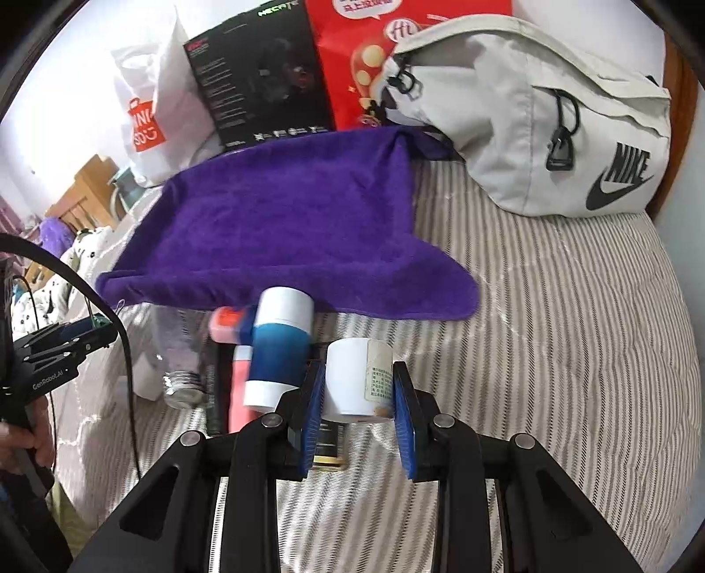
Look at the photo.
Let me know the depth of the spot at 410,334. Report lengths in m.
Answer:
0.171
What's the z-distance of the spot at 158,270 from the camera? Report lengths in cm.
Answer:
24.8
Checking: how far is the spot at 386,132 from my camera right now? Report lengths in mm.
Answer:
252
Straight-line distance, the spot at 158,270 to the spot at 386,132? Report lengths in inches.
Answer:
11.7
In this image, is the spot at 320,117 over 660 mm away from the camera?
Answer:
no
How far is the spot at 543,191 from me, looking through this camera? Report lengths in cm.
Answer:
17.2
